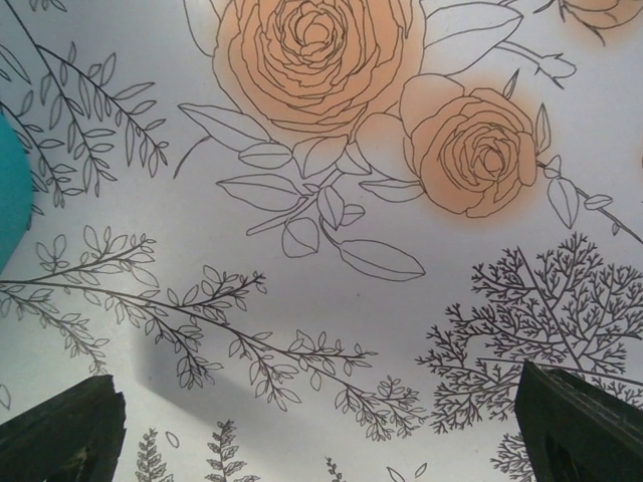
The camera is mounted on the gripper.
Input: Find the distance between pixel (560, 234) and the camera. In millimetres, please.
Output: 97 millimetres
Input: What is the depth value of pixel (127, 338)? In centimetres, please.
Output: 10.2 centimetres
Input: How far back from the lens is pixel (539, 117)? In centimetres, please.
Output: 9.1 centimetres
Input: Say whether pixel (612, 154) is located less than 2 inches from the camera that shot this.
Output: Nope
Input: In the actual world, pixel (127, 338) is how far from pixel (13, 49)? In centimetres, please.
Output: 6.6 centimetres
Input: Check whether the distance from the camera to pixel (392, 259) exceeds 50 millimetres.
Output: Yep
